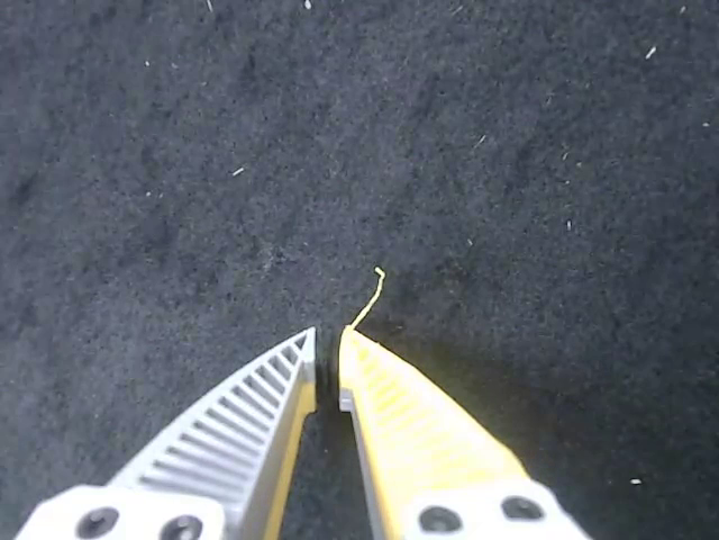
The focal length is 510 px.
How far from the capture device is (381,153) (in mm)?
145

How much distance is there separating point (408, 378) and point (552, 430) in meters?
0.052

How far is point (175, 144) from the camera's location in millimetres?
151

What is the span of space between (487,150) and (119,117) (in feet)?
0.355

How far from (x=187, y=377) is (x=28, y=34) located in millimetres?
118

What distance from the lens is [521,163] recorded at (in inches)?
5.55

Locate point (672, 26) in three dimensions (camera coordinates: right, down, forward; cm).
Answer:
(8.9, -6.5, 13.9)

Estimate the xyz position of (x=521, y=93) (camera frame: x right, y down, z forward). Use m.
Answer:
(0.048, -0.047, 0.142)

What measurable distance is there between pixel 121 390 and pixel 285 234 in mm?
65

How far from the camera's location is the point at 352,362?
0.117m

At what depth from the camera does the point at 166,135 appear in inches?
5.98

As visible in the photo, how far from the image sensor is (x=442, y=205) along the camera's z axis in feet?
0.465

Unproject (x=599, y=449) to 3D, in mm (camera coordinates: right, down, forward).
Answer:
(65, 48, 132)

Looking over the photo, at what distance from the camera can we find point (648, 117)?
138 mm

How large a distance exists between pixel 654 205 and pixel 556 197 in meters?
0.025

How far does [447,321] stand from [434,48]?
7.7 cm

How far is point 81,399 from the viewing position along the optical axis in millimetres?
149

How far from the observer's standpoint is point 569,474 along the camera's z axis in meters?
0.132
